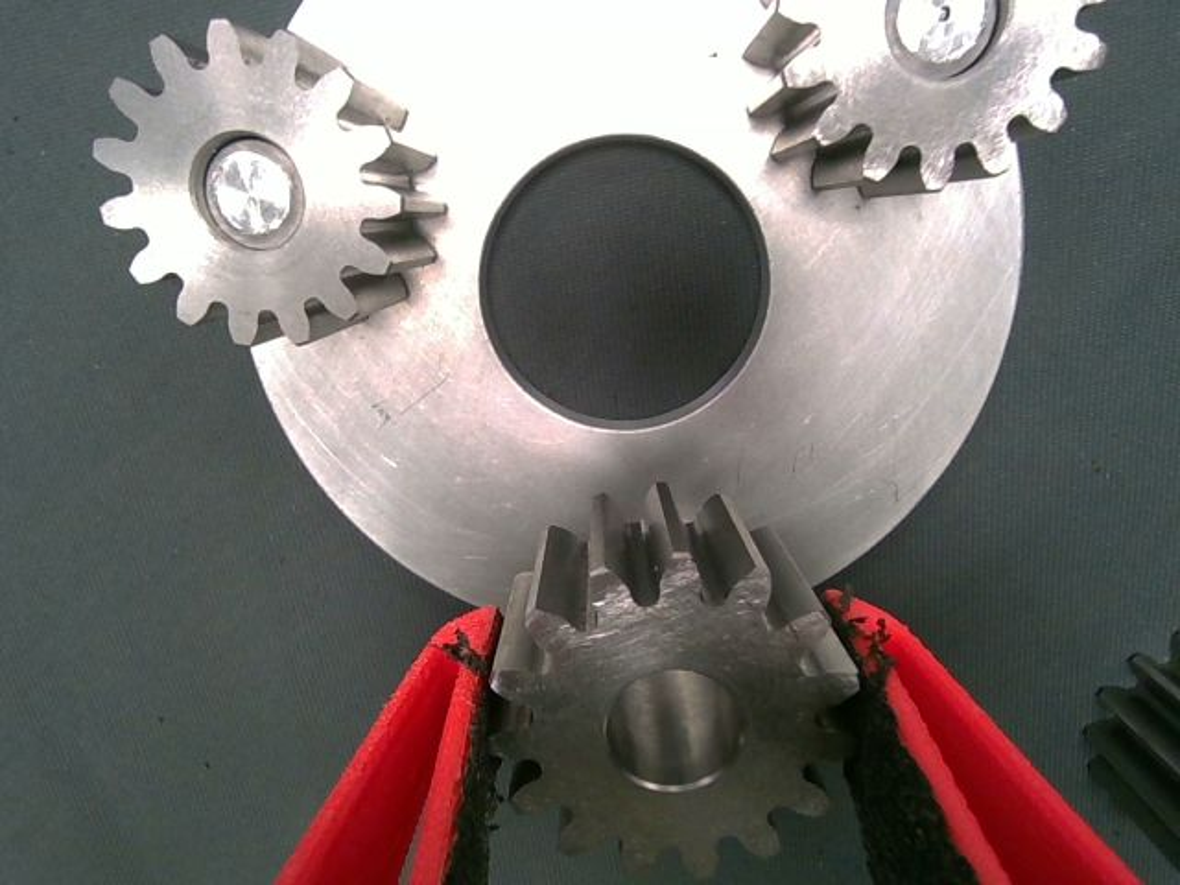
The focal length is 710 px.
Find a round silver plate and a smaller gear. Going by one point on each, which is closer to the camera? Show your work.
Round silver plate: pixel (865, 461), depth ≈ 13.3 cm
Smaller gear: pixel (666, 710), depth ≈ 8.3 cm
Comparison: 8.3 < 13.3
Answer: smaller gear
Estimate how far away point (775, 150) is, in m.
0.114
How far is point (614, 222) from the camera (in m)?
0.125
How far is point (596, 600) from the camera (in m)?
0.075
